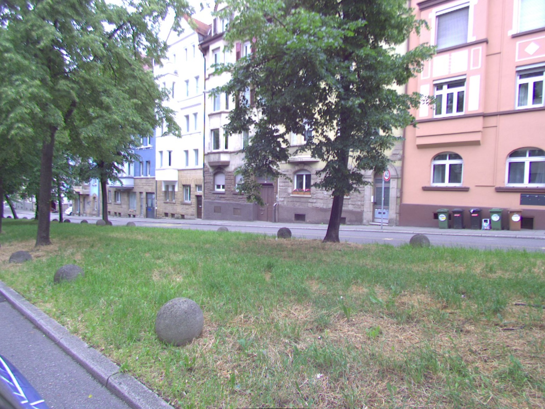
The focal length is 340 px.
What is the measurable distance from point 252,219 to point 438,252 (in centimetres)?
1973

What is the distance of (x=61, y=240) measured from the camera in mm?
12648

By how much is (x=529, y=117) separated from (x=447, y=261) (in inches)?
467

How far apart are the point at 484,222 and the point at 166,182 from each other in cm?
2844

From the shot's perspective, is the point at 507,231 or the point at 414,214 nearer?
the point at 507,231

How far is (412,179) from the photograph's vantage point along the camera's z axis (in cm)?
1752

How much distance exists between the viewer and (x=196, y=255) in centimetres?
781

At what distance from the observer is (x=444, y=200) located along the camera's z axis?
16494 mm

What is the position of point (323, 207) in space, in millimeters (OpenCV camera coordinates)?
(3190, 175, 21395)

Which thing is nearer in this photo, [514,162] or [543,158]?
[543,158]

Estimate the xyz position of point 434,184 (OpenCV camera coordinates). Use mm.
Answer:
(8165, -982, 16970)

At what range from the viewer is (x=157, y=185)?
36.0 meters

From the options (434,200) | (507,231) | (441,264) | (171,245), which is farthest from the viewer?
(434,200)

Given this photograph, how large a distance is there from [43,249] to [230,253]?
667 centimetres

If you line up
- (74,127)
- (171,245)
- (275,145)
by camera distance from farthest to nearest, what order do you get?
(74,127), (171,245), (275,145)

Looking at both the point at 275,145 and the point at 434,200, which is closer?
the point at 275,145

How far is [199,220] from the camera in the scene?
102ft

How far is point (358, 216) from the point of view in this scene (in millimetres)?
19494

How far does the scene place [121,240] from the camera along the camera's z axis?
453 inches

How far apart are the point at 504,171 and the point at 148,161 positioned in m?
32.9

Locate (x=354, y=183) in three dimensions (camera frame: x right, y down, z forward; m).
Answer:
(1.88, -0.46, 7.80)

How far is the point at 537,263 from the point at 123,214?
42760 millimetres

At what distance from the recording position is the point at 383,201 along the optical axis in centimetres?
1645
